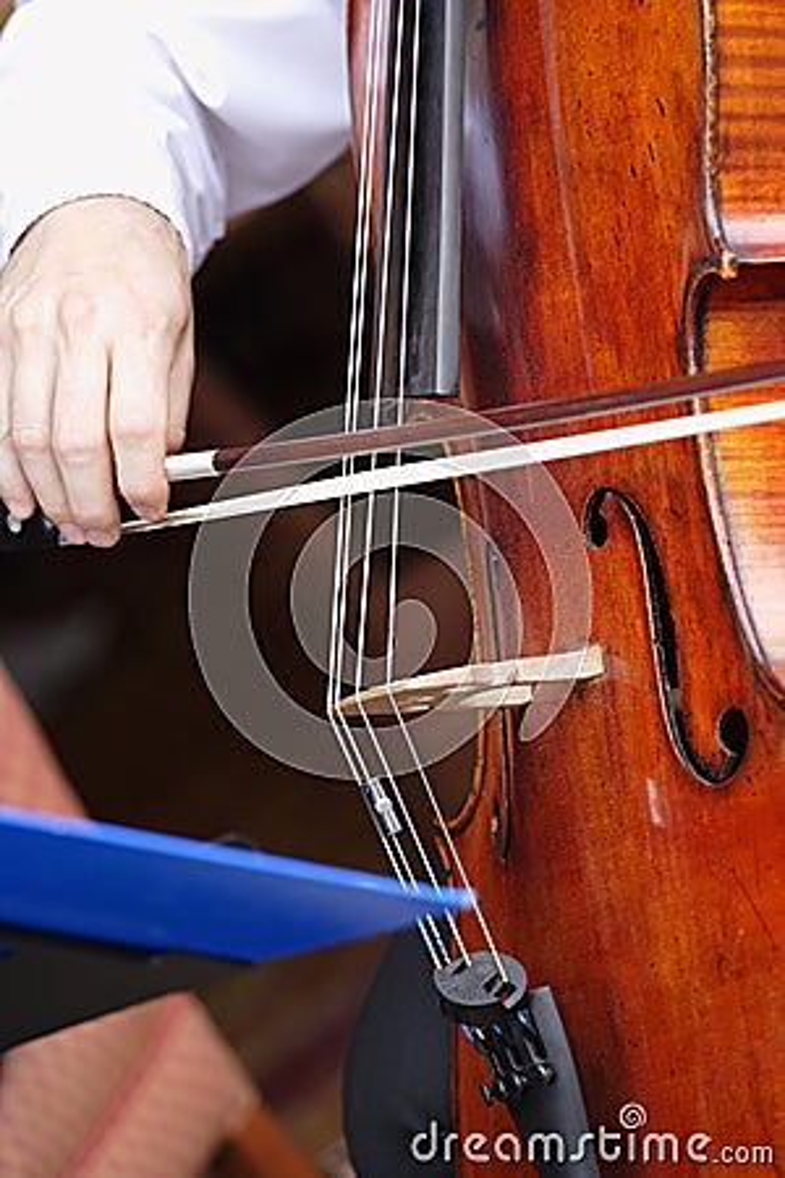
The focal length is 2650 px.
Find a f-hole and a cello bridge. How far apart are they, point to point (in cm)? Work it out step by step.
F-hole: at (671, 650), depth ≈ 95.7 cm
Cello bridge: at (474, 684), depth ≈ 98.6 cm
Offset in the image plane ≈ 7.1 cm
Depth offset = 98.6 − 95.7 = 2.9 cm
Distance = √(offset in the image plane² + depth offset²) = √(7.1² + 2.9²) = 7.7 cm
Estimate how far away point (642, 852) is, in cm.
95.4
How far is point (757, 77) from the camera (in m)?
0.971
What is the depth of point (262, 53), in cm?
123.6
